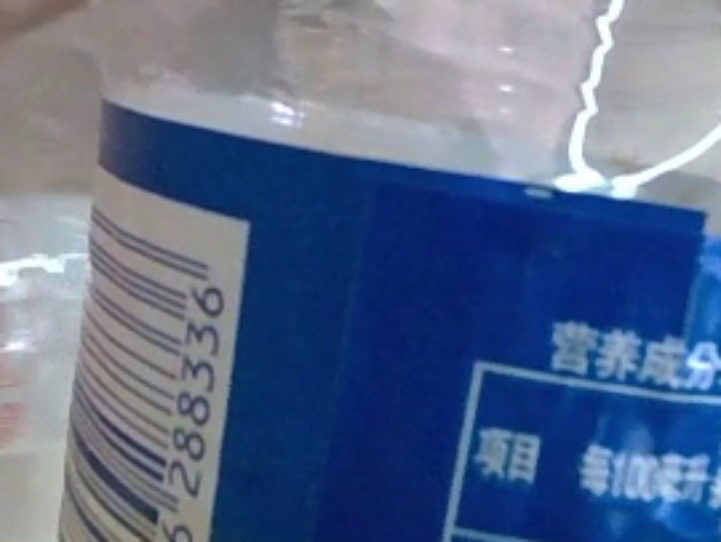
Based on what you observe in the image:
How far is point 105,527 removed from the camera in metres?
0.063

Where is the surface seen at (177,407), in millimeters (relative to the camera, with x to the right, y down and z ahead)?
(-10, 7, 58)

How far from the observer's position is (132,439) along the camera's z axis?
0.061m

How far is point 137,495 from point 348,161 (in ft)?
0.077

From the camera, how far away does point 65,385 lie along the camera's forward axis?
20.6 centimetres

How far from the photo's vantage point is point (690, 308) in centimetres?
5.1

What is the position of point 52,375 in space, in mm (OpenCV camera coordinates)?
(-60, 20, 203)

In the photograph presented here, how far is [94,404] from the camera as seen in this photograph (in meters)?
0.065

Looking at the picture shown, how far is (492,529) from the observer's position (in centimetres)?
5.1

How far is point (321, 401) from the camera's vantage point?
2.11 inches

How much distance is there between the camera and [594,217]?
50 millimetres

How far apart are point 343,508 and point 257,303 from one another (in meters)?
0.011

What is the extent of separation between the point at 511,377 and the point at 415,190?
0.010m

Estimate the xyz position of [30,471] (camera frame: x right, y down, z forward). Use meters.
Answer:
(-0.081, 0.049, 0.260)

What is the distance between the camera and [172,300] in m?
0.058
